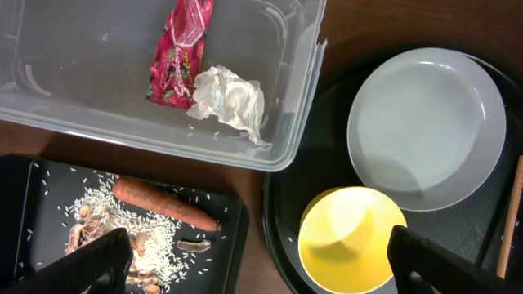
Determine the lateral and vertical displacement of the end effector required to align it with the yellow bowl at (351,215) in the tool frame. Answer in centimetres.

right 11.0 cm; down 14.5 cm

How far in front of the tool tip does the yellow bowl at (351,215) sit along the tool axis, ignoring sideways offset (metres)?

0.184 m

